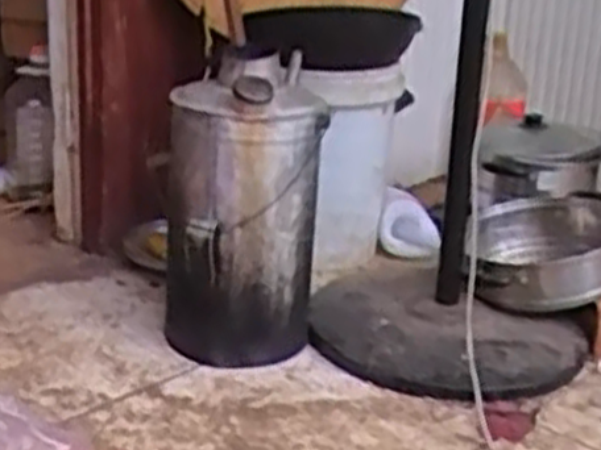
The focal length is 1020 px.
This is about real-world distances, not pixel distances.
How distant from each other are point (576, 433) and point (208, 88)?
633 mm

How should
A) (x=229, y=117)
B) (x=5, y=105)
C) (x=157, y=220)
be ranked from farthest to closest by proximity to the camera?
(x=5, y=105), (x=157, y=220), (x=229, y=117)

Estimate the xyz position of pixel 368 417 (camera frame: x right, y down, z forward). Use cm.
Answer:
(8.5, 24.3, 130.3)

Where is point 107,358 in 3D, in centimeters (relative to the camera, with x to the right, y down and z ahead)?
(-26.2, 18.2, 138.7)

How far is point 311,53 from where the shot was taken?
143.7 centimetres

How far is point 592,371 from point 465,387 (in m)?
0.193

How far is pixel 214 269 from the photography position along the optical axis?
52.70 inches

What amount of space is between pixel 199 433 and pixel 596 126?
103.8cm

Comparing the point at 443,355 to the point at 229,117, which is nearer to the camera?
the point at 229,117

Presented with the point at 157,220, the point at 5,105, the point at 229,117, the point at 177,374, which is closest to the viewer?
the point at 229,117

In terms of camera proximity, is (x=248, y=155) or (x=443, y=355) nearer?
(x=248, y=155)

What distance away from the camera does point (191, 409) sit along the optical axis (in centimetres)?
129.0

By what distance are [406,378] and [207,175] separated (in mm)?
383

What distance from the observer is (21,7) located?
1706 millimetres

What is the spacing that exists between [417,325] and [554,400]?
0.698 ft

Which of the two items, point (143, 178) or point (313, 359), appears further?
point (143, 178)

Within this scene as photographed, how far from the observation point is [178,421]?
1260mm

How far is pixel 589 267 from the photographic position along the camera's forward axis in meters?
1.464

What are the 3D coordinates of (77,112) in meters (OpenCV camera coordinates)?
(-0.350, -0.176, 1.588)

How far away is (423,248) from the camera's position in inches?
67.59

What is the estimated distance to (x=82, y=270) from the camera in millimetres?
1647

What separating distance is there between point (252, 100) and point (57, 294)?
50.5 cm

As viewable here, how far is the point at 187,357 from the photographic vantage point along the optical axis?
1404 millimetres
